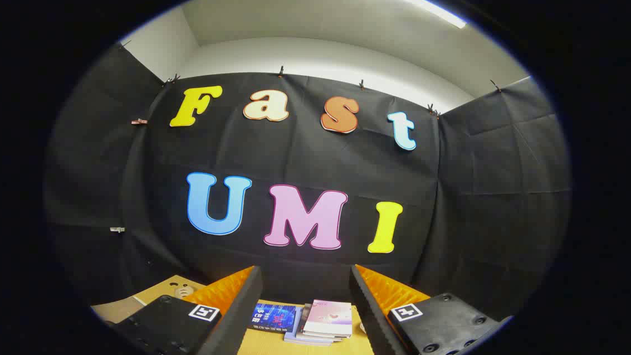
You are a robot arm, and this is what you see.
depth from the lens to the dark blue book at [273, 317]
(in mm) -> 443 mm
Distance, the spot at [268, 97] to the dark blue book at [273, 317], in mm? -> 1178 mm
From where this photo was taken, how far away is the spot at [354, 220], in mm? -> 816 mm
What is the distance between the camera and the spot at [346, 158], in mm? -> 872 mm
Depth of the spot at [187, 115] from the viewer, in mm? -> 842 mm
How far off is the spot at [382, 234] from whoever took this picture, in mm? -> 827 mm
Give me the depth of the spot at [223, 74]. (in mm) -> 924 mm
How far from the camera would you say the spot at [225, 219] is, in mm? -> 751 mm
